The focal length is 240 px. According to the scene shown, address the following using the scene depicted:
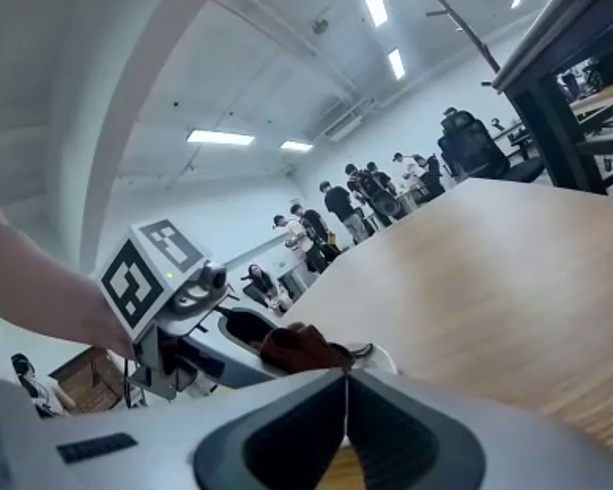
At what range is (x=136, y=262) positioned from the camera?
0.158m

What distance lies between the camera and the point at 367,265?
2.304 feet

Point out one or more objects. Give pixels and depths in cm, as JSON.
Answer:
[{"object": "cloth", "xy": [297, 347], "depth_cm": 18.5}]

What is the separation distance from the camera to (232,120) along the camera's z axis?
347.7cm

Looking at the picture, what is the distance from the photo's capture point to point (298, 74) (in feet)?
11.024

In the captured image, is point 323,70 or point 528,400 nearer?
point 528,400

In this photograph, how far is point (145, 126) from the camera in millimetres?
2537

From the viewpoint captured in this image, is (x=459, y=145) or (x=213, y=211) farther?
(x=213, y=211)

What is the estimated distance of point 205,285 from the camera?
0.209 m

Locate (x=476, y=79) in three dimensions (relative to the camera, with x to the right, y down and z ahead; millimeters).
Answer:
(3338, -3468, 3548)

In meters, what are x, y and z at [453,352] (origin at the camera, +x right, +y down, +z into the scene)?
(0.136, 0.102, 0.185)

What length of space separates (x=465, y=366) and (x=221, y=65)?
345.6 cm

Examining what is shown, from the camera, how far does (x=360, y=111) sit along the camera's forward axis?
4730 mm

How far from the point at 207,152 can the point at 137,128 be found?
1.281 metres

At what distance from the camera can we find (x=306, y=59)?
10.225 ft

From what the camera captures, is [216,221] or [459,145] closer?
[459,145]

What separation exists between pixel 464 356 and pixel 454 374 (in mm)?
20

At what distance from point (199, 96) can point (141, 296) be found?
3.438 metres
